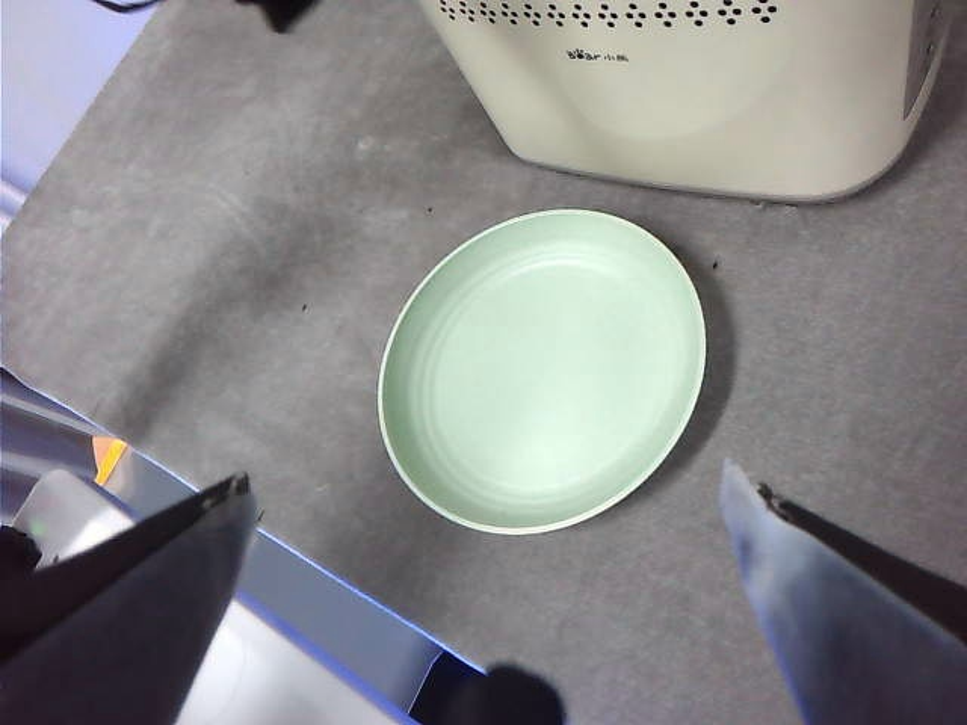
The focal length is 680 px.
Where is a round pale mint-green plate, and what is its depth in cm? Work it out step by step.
Location: (546, 355)
Endpoints: (417, 496), (665, 248)
Span in the image = sqrt((665 - 417)**2 + (496 - 248)**2) = 351 px
Physical span ~ 19.5 cm
Depth = focal length * physical span / span in the image = 680 * 19.5 / 351 = 37.8 cm
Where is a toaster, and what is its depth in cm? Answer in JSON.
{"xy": [763, 98], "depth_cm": 30.4}
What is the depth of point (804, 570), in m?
0.11
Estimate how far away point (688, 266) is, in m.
0.40
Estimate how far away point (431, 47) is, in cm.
57.1
